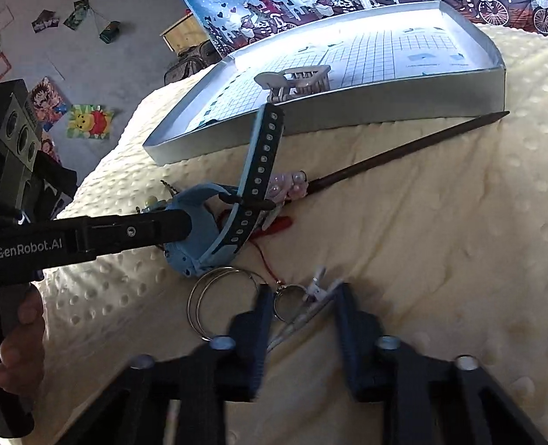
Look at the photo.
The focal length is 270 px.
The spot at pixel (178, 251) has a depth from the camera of 147mm.
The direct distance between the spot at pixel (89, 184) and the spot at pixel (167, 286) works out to 275mm.
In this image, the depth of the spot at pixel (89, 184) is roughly 327mm.
